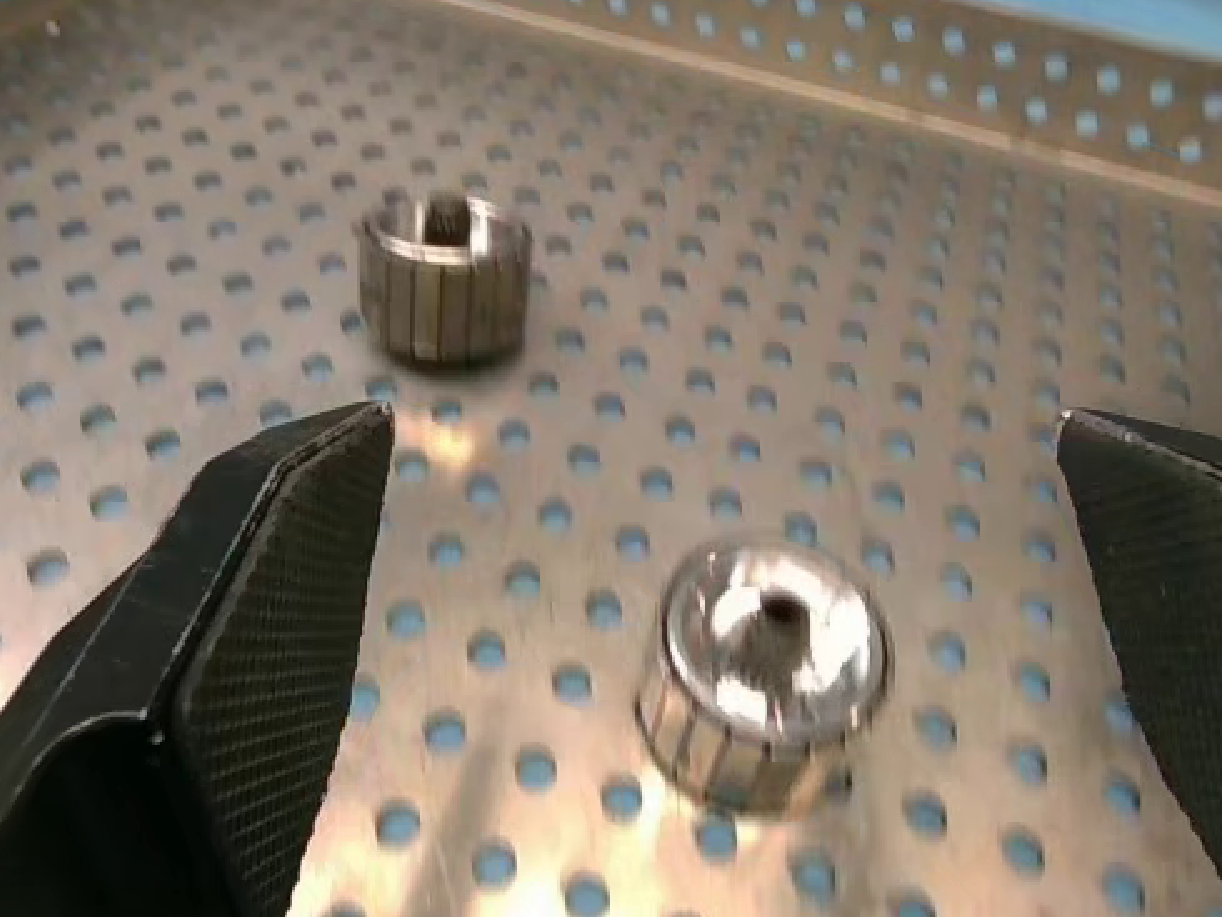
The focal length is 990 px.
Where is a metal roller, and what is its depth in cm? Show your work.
Position in the image: (446, 261)
Edge pixels: (446, 193), (446, 363)
Apparent size = 363 - 193 = 170 px
True size ~ 3.5 cm
Depth = focal length * true size / apparent size = 990 * 3.5 / 170 = 20.4 cm
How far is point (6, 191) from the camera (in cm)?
24.0
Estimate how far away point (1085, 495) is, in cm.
9.7
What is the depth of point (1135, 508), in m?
0.087
